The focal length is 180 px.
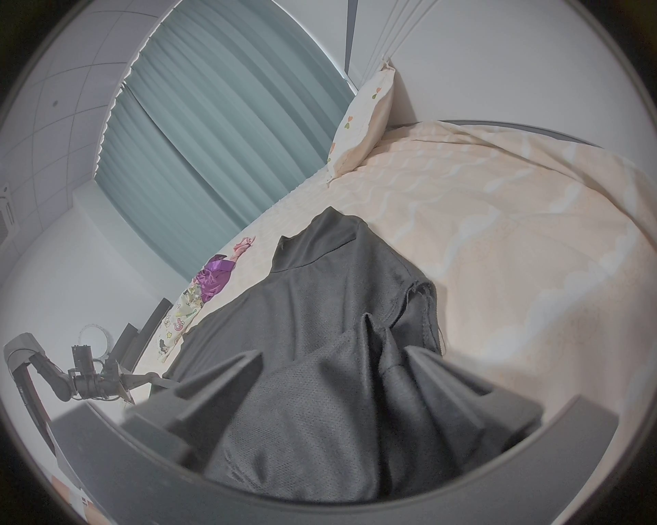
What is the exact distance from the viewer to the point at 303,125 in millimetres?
1210

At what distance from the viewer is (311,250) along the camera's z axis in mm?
266

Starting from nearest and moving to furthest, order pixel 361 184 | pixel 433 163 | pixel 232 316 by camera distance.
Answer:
pixel 433 163, pixel 232 316, pixel 361 184

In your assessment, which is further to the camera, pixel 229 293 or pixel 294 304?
pixel 229 293

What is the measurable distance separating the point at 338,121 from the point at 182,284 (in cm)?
305.2

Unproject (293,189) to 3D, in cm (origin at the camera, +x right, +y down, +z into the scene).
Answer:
(-31.8, -67.5, 155.1)

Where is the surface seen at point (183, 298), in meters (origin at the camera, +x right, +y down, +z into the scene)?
(-0.508, 0.126, 0.513)

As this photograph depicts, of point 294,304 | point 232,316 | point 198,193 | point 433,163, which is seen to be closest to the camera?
point 294,304

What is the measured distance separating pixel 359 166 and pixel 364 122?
0.451 feet

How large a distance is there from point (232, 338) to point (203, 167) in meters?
1.893

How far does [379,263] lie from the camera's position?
164 mm

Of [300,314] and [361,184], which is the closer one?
[300,314]

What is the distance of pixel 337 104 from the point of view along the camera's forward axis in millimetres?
1096

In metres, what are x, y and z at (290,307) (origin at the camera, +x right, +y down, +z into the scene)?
(-0.043, 0.053, 0.201)

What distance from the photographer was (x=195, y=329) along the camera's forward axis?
0.373 meters

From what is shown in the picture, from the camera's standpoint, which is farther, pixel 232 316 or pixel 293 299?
pixel 232 316

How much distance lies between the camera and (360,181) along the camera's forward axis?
0.383 meters

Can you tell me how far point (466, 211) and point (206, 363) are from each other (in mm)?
404

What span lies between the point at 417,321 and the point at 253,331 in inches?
7.93

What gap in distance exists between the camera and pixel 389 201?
233 mm

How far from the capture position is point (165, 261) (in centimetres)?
219.5

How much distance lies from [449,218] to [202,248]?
2.510 m

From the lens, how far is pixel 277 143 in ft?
4.231
